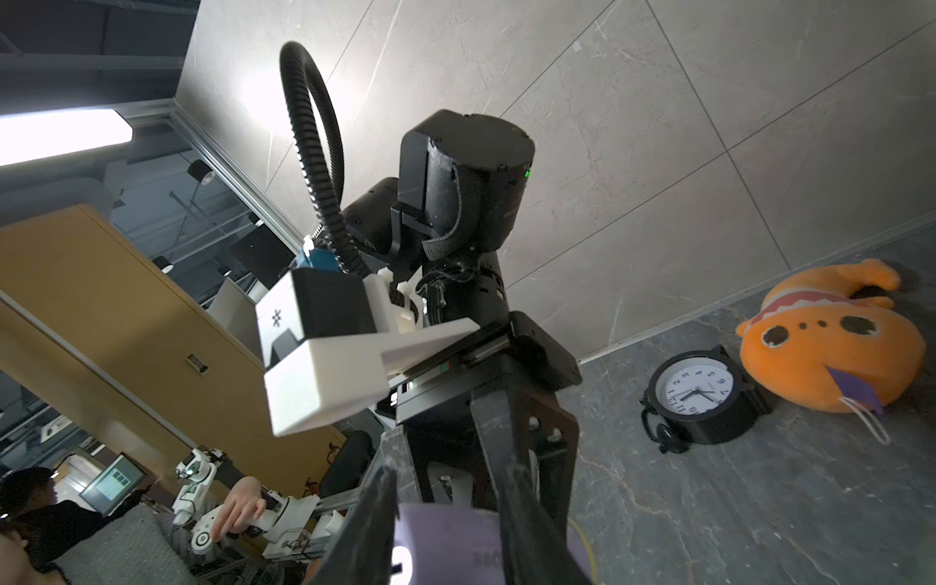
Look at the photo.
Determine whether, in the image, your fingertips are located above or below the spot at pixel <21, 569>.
Above
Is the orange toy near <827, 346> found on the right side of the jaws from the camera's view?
Yes
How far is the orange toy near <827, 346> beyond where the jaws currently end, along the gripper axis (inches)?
7.2 in
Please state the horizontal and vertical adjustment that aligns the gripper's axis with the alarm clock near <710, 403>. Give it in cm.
29.9 cm to the right, then 18.9 cm down
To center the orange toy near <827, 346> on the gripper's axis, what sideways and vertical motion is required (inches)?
13.1 in to the right, then 3.2 in down
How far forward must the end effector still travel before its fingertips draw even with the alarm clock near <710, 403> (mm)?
227 mm
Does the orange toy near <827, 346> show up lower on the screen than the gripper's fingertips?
No
